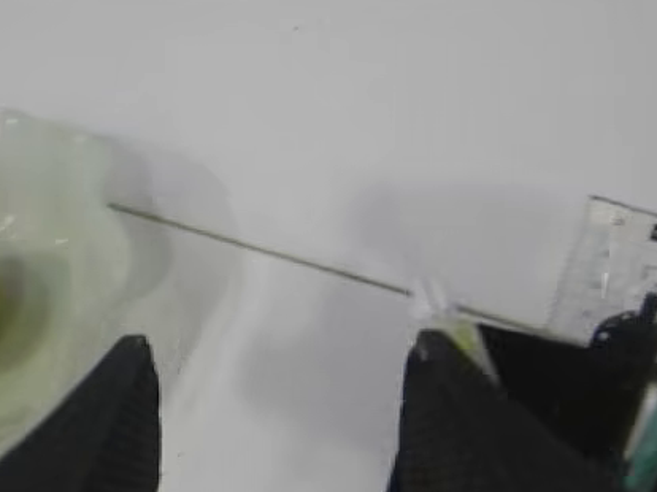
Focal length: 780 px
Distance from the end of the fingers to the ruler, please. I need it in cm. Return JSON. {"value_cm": 12.1}
